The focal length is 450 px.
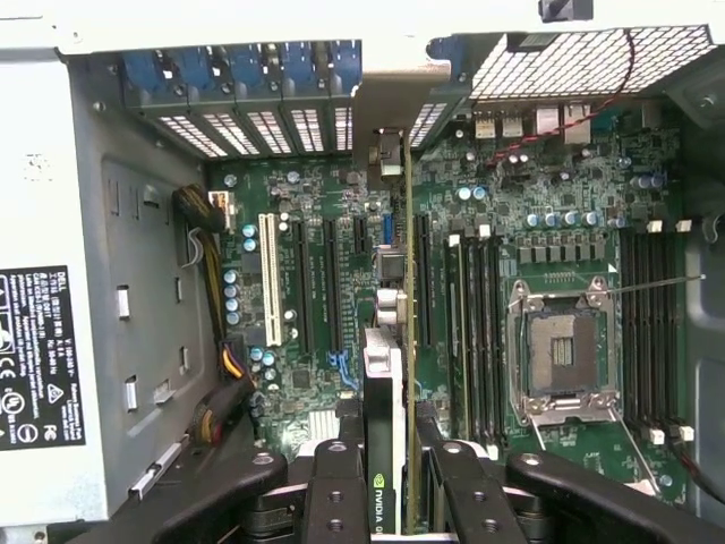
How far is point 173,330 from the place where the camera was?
234 mm

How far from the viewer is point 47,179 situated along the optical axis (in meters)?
0.153

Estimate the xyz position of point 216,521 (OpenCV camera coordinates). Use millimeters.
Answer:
(-28, 47, 85)

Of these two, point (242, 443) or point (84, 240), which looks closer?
point (84, 240)

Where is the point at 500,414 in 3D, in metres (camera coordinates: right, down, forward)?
(0.096, 0.095, 0.308)

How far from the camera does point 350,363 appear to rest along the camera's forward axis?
1.003ft

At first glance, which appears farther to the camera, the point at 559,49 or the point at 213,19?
the point at 559,49

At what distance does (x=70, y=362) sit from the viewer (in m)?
0.157

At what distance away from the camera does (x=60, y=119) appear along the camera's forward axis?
15.2 centimetres

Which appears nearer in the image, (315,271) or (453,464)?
(453,464)

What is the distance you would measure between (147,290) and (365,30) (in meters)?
0.146

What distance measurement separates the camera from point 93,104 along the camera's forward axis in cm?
16.6

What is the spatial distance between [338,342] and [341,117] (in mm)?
148

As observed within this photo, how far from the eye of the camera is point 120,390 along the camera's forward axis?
175mm

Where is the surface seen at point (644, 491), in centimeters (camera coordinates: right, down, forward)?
(16.8, 12.7, 26.2)

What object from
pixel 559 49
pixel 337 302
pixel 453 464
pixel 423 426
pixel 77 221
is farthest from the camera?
pixel 337 302

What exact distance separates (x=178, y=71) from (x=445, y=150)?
0.178m

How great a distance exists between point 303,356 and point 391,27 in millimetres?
212

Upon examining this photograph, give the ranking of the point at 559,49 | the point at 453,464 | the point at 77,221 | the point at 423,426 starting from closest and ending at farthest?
1. the point at 453,464
2. the point at 423,426
3. the point at 77,221
4. the point at 559,49

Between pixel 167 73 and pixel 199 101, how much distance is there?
0.016 metres

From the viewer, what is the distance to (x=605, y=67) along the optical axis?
0.227 m

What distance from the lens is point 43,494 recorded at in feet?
0.519

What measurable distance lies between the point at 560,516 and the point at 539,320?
0.230 m
